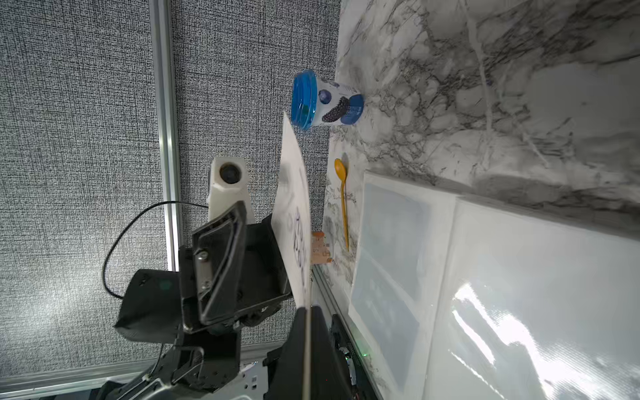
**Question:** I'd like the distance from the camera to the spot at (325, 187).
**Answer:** 656 mm

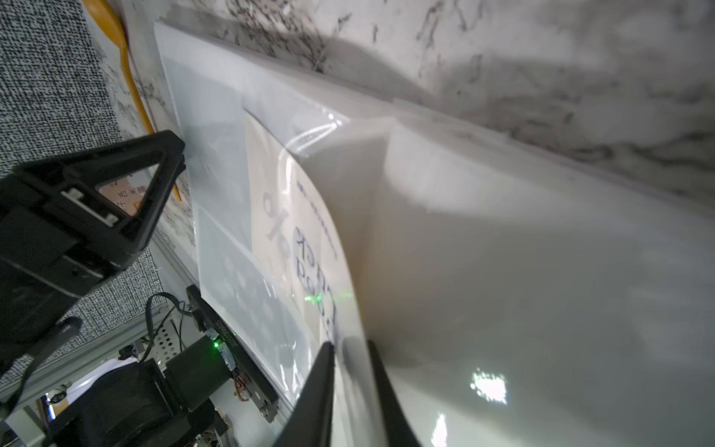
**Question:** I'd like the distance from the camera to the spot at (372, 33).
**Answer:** 82 mm

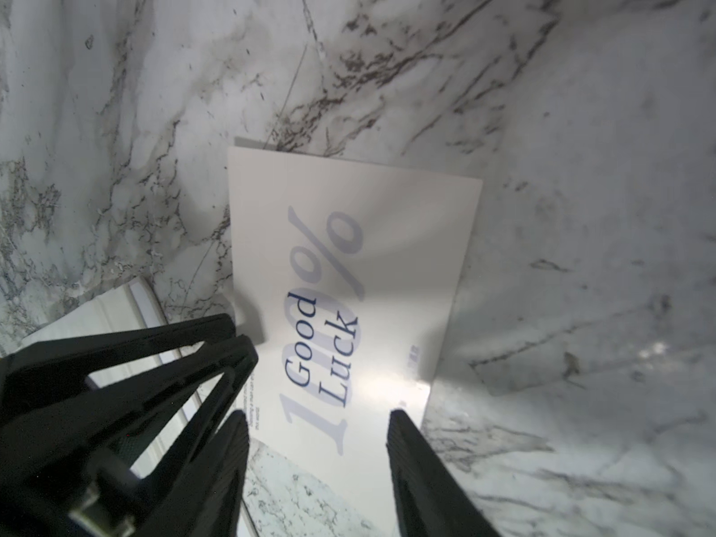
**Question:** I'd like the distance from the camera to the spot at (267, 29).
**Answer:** 98 mm

